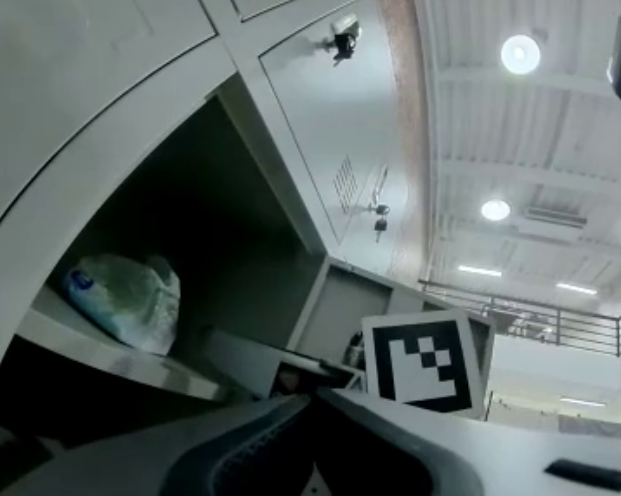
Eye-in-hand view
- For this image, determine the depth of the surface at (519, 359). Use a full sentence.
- From where the picture was taken, the surface at (519, 359) is about 3.65 metres away.
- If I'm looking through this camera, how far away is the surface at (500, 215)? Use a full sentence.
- The range from the camera to the surface at (500, 215) is 4.02 metres.
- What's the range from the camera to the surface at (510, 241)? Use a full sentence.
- The camera's distance to the surface at (510, 241) comes out to 4.46 metres.
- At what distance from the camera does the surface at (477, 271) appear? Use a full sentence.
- The image puts the surface at (477, 271) at a depth of 5.08 metres.
